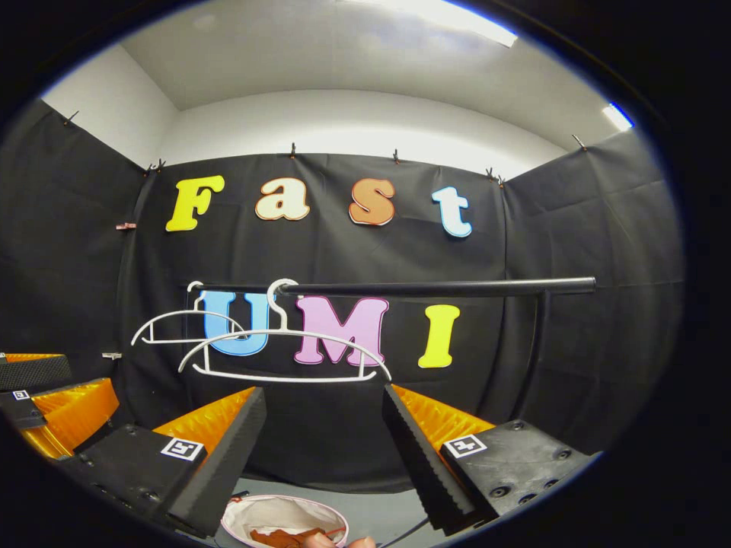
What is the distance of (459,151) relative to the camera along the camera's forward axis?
1.419 metres

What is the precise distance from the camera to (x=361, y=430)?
88.2 cm

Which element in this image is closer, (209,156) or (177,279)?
(177,279)

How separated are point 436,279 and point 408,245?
0.205 metres

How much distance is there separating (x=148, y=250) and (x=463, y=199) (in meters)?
1.595

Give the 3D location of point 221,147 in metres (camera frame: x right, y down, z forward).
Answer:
(-0.759, -0.828, 1.013)

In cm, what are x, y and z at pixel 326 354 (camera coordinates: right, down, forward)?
(-14.8, 36.3, 91.2)

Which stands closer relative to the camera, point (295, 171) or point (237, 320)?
point (237, 320)

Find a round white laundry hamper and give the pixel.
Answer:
[247,514]

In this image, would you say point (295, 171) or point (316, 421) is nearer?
point (316, 421)

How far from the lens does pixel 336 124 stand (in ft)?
4.052

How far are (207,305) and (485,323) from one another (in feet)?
4.008

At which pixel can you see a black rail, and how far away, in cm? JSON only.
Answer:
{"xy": [434, 288], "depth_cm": 25.1}

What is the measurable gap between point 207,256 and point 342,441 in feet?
3.709

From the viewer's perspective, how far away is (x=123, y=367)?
60.0cm

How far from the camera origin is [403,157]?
1.222m

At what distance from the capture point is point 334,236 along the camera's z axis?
3.301 ft

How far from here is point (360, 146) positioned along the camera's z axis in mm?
1197

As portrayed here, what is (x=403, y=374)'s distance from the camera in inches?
36.79
